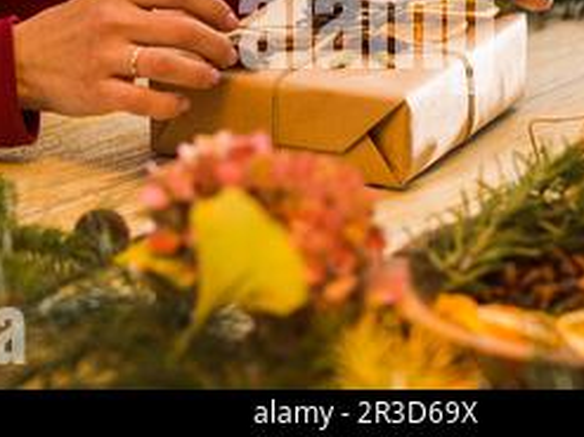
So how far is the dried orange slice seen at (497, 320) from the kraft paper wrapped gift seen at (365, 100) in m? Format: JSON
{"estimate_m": 0.30}
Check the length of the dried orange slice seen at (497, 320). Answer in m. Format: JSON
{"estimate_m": 0.06}
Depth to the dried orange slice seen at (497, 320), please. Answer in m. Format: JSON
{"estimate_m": 1.28}
